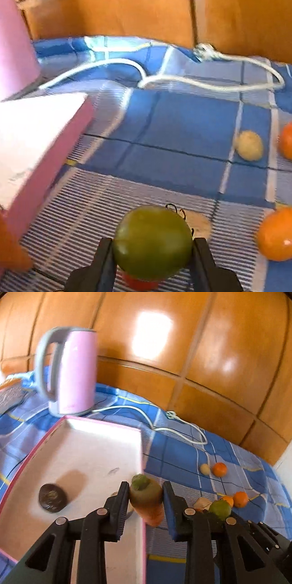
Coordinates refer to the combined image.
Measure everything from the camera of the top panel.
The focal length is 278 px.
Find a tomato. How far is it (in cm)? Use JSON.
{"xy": [151, 249], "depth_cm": 10.6}
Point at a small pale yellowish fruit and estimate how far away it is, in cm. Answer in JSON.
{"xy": [249, 145], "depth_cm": 23.6}
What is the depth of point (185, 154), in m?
0.258
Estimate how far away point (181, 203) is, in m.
0.212
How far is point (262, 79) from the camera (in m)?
0.350
